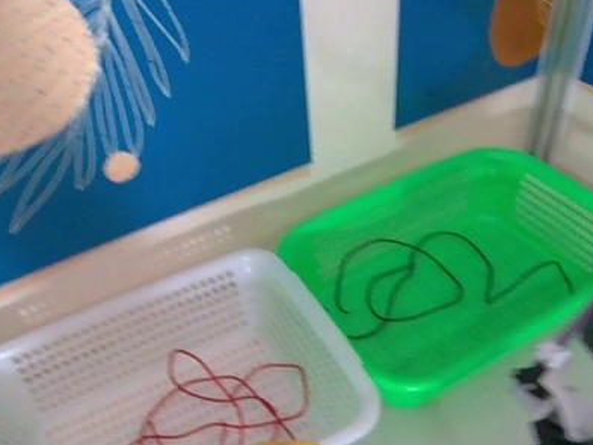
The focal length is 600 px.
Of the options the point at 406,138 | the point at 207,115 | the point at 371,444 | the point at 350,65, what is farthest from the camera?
the point at 406,138

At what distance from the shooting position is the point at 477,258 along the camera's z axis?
773 millimetres

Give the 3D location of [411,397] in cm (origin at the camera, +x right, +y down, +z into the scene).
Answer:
(10.9, 16.7, 56.3)

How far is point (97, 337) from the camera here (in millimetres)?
624

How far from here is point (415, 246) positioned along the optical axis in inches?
31.14

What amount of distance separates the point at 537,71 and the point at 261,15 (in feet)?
1.525

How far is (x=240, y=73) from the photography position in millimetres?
634

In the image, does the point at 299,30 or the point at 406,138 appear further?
the point at 406,138

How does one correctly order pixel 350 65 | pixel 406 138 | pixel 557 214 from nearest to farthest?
pixel 350 65 → pixel 557 214 → pixel 406 138

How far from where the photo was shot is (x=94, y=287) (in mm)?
686

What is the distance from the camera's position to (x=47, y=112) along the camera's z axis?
0.552 metres

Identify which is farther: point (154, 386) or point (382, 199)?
point (382, 199)

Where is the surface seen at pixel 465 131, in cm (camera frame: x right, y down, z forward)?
(24.2, -12.9, 86.8)

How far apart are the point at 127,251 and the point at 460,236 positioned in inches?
17.12

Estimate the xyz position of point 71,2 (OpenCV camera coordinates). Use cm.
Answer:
(-19.4, -19.0, 51.3)

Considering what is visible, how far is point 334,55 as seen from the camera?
0.681 metres

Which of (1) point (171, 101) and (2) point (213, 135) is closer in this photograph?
(1) point (171, 101)

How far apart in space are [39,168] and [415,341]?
44.5cm

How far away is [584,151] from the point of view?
89.7 cm

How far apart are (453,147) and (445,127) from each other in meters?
0.044

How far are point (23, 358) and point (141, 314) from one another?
0.416 feet

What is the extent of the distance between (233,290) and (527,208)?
1.322 feet

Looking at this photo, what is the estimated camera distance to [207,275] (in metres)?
0.656
